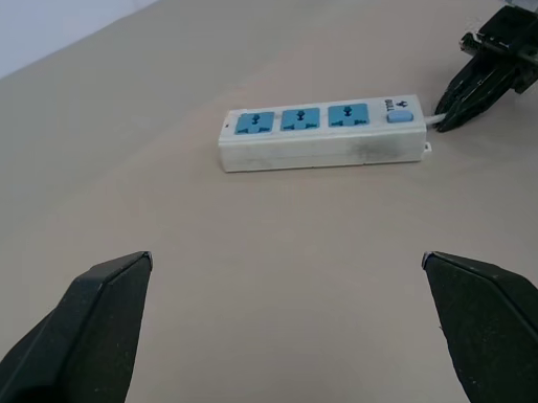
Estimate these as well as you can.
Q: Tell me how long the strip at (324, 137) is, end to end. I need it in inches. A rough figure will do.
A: 7 inches
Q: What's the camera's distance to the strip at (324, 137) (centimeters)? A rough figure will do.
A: 34 centimeters
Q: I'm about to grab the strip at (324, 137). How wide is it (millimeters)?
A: 59 millimeters
